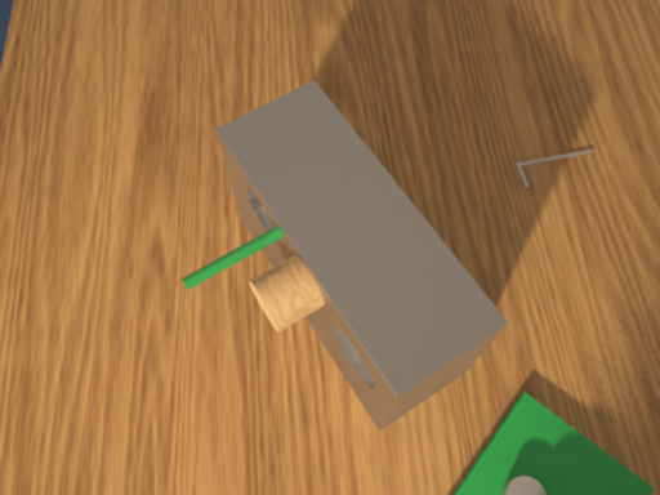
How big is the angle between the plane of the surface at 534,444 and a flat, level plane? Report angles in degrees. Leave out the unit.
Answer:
0
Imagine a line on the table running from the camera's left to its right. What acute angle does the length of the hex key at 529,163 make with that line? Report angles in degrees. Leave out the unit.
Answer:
13
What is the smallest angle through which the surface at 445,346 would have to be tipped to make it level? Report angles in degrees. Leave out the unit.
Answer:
0
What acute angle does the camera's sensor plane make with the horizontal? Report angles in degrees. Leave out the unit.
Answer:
25
